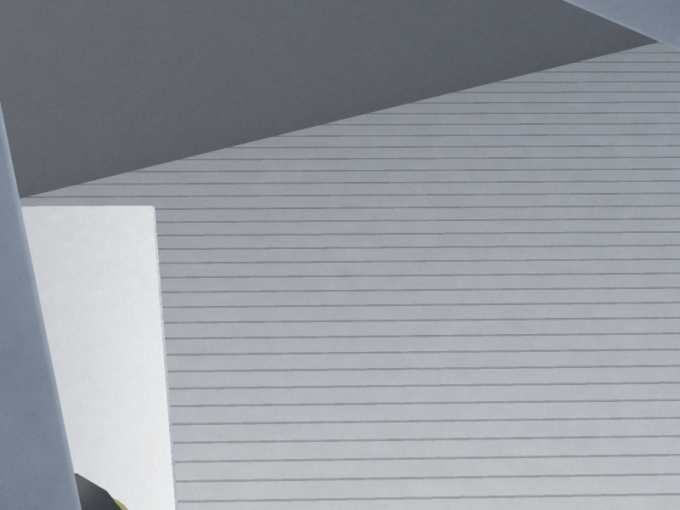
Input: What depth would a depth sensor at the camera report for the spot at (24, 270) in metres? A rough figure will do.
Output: 1.4
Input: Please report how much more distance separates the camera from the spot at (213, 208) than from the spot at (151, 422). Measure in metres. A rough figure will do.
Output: 2.7
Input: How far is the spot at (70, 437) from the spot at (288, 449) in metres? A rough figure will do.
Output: 1.9
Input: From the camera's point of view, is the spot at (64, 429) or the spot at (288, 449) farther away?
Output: spot at (288, 449)
